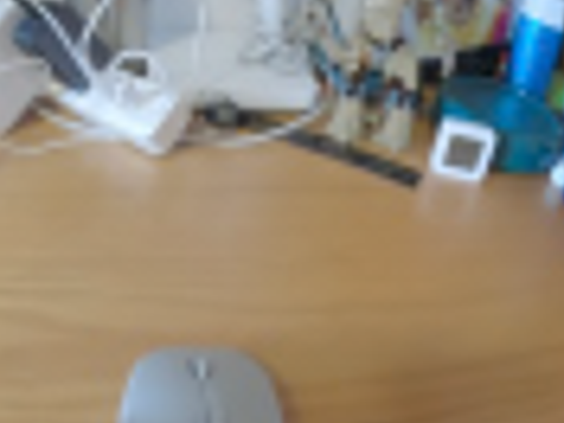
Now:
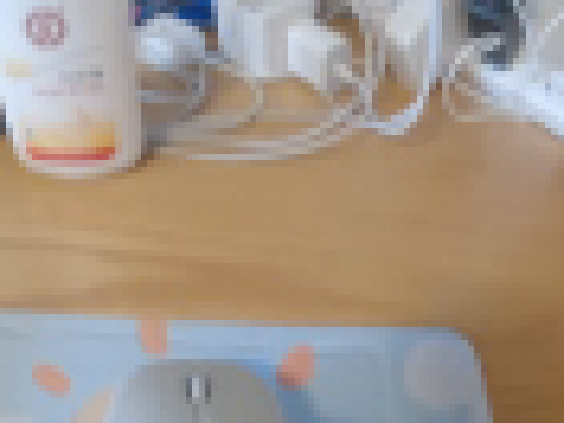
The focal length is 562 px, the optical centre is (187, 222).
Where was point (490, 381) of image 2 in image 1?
out of view
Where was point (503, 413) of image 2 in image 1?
out of view
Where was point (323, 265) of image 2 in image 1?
out of view
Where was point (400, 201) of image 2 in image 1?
out of view
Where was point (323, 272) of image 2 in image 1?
out of view
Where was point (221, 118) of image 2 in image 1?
out of view
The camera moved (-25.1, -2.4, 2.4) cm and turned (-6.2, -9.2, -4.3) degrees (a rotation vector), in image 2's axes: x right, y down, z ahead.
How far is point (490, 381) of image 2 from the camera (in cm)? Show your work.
In image 1: out of view, so can't triangulate
Depth: about 23.6 cm
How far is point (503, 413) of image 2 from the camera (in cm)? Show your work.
In image 1: out of view, so can't triangulate
Depth: about 22.4 cm
